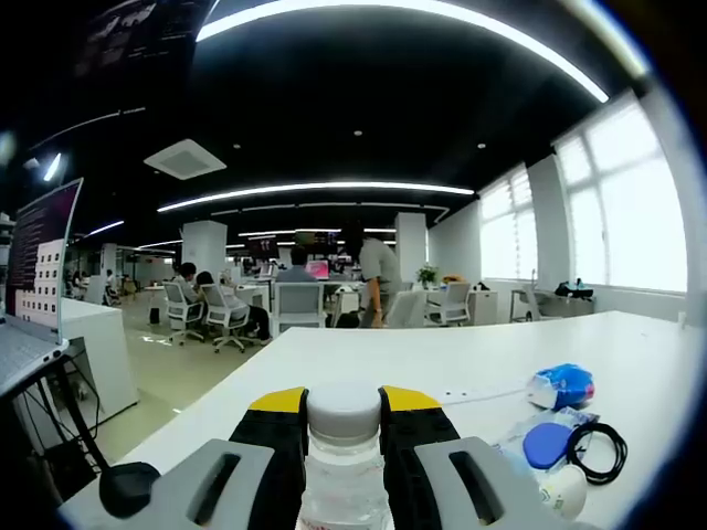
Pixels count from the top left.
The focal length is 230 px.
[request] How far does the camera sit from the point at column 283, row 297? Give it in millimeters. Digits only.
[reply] 2376
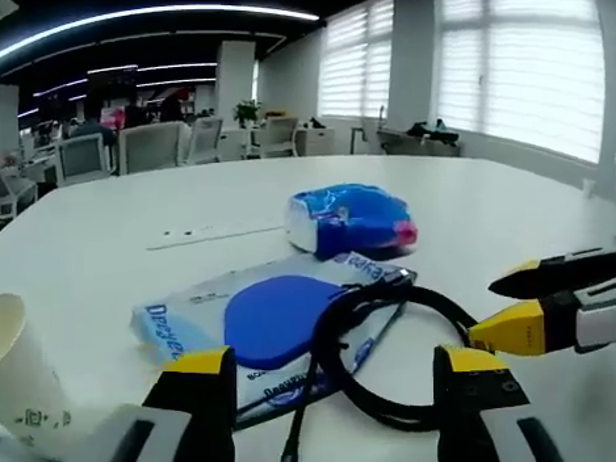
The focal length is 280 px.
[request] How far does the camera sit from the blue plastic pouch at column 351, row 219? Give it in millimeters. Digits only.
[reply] 307
